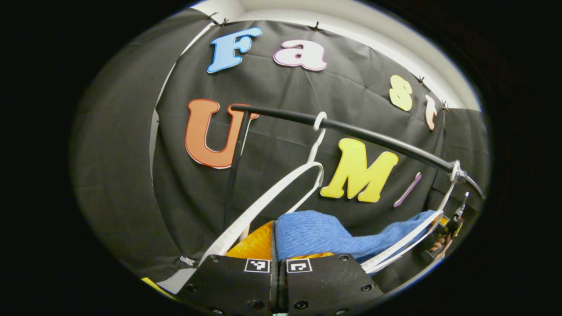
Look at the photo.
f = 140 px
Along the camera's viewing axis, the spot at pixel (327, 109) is 464 millimeters out.
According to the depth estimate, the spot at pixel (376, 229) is 596 millimeters from the camera.
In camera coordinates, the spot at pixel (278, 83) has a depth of 446 millimeters.
